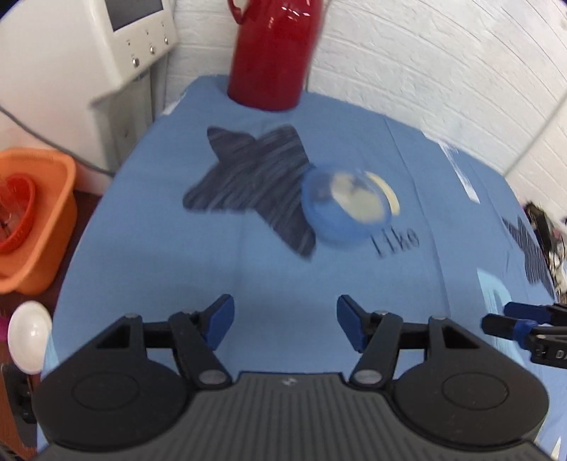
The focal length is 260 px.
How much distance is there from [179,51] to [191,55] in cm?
2.9

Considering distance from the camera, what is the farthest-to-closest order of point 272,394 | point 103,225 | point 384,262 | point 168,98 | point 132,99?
point 168,98 → point 132,99 → point 384,262 → point 103,225 → point 272,394

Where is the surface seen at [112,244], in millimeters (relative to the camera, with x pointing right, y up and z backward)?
(-178, -8, -217)

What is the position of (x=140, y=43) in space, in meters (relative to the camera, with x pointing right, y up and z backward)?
(-0.232, 0.293, -0.271)

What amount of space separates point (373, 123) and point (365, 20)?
0.724 feet

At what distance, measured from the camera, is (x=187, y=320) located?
3.54 inches

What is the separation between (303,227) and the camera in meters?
0.289

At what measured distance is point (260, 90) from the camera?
38.9cm

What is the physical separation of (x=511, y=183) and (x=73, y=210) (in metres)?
1.167

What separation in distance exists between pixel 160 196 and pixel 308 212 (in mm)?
162

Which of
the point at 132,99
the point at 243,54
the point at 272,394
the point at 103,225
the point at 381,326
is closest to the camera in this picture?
the point at 272,394

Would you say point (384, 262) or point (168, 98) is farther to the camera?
point (168, 98)

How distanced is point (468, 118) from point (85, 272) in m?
0.777

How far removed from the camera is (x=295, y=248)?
0.890ft

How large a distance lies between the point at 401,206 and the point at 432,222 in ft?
0.188

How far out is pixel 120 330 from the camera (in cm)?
7.7

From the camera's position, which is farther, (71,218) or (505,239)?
(505,239)

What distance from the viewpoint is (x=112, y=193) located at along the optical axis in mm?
247

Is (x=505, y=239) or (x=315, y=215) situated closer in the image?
(x=315, y=215)

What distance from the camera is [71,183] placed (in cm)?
30.9

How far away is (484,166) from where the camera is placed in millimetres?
586

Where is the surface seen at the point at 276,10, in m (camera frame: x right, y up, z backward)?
(-0.025, 0.334, -0.286)

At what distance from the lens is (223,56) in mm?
433
